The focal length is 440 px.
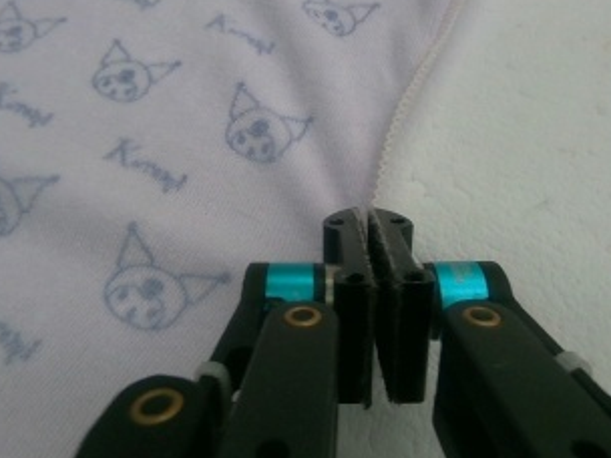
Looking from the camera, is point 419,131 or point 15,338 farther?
point 419,131

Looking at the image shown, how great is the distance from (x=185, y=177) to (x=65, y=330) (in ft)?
0.171

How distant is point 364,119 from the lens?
5.43 inches

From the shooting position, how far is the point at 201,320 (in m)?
0.112

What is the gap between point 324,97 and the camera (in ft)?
0.470

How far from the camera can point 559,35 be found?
0.150 m

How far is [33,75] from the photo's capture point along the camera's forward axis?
0.515 ft

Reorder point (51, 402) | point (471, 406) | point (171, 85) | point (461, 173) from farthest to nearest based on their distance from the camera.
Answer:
point (171, 85), point (461, 173), point (51, 402), point (471, 406)

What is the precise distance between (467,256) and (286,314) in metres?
0.064

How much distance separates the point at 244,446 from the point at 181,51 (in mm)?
146

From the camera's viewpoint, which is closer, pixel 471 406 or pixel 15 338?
pixel 471 406

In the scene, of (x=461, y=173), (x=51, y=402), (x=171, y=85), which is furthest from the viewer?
(x=171, y=85)

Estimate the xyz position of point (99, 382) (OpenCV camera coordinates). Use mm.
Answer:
(-49, 37, 106)

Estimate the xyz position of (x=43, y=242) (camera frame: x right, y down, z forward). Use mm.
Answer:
(-74, 4, 125)

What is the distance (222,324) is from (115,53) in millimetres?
111

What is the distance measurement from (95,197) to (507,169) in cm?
12.2

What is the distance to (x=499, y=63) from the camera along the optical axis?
0.477 ft

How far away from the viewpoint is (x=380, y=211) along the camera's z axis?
99 mm

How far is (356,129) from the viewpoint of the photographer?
136mm

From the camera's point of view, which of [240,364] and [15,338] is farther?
[15,338]

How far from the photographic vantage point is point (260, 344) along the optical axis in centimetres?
6.4

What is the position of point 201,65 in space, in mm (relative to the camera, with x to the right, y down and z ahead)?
(-36, -57, 154)

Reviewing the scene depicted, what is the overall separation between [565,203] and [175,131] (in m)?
0.119
